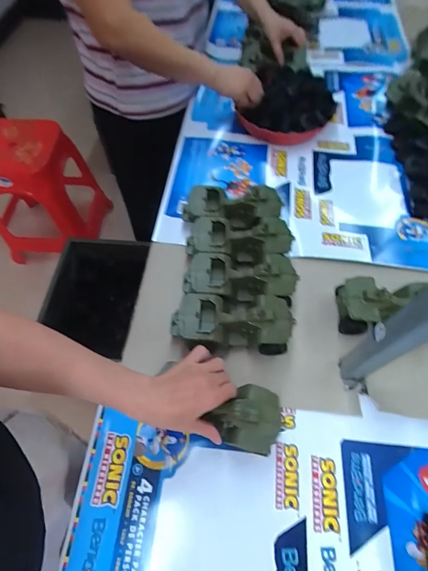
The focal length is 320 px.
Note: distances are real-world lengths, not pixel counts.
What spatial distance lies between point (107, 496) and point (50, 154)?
3.632 ft

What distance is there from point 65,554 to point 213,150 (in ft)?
2.58

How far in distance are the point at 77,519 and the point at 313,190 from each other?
0.71 metres

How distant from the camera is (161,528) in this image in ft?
1.39

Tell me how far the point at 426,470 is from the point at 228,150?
2.332ft

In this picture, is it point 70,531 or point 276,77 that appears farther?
point 276,77

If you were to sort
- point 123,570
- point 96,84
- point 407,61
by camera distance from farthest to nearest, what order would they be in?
point 407,61, point 96,84, point 123,570

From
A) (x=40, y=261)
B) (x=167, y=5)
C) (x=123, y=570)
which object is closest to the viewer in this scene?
(x=123, y=570)

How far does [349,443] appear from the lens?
46.7 centimetres

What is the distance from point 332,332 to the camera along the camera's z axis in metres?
0.56

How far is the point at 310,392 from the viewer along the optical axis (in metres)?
0.52

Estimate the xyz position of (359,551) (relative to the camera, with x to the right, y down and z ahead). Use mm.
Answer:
(182, 333, 405)

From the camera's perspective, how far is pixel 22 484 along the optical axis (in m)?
0.33

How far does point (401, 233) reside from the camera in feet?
2.12

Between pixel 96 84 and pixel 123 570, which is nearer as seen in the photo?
pixel 123 570

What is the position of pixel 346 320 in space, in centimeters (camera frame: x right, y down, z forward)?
(21.3, 5.6, 51.9)

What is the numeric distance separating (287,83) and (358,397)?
28.81 inches

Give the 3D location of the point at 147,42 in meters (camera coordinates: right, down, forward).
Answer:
(-0.116, -0.426, 0.569)

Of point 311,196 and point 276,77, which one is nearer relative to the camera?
point 311,196

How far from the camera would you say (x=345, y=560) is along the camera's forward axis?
0.40m

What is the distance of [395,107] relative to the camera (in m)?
0.83

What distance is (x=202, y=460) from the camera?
0.46 m

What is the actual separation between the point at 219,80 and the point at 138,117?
22.5cm
